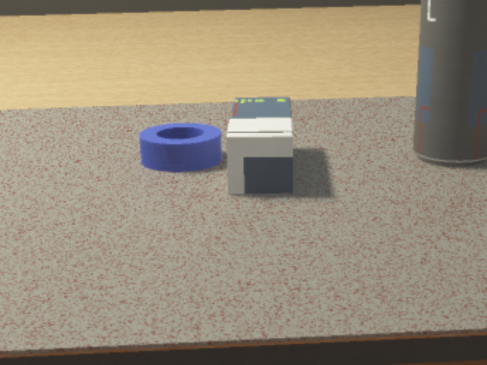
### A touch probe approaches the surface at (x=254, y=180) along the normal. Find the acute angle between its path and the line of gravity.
About 90 degrees

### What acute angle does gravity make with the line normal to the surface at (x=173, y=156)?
About 90 degrees

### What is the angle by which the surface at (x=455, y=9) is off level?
About 90 degrees

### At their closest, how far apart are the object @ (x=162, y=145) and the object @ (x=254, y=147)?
About 0.008 m

